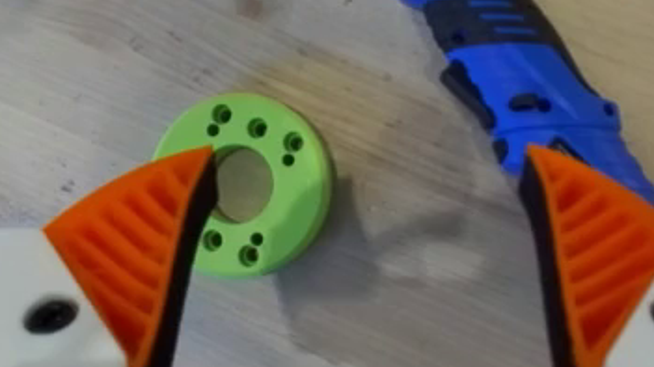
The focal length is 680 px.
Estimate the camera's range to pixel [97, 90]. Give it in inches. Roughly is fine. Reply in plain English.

It's roughly 14 in from the lens.

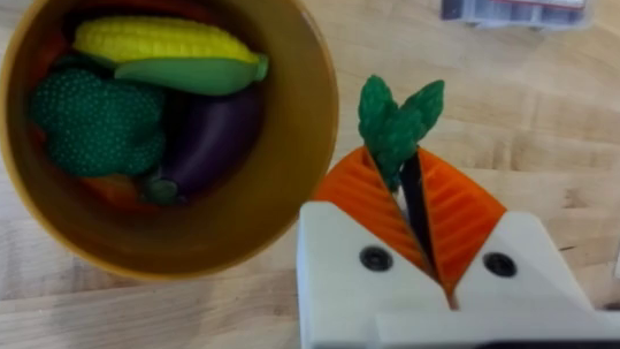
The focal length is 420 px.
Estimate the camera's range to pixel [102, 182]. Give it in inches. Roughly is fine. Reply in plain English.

It's roughly 9 in from the lens.

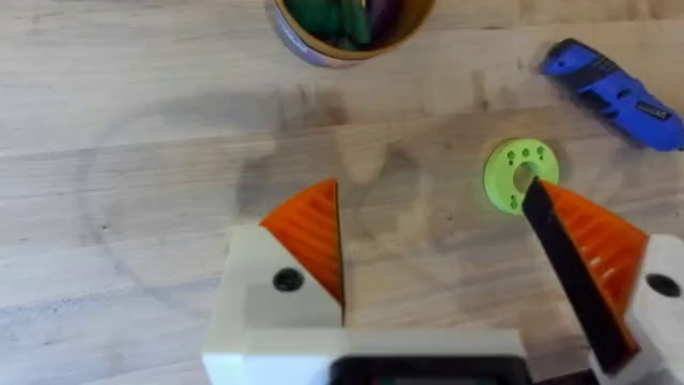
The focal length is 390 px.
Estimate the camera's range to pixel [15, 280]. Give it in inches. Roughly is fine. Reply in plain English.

It's roughly 11 in from the lens.

